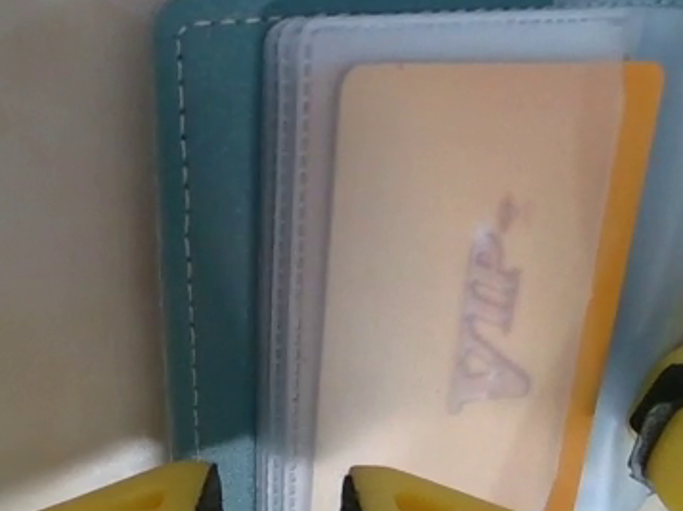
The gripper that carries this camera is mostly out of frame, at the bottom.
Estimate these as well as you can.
Q: To get my fingers lined up with the card holder near 198,257, which way and how far do I move sideways? A rough figure will do.
A: 11 mm left
Q: In the tool frame, what's the up-or-down component of the offset to the card holder near 198,257 from the tool axis? A rough figure will do.
A: 27 mm up
Q: Approach-axis distance from fingertips to the card holder near 198,257, please. A rough figure will do.
A: 13 mm
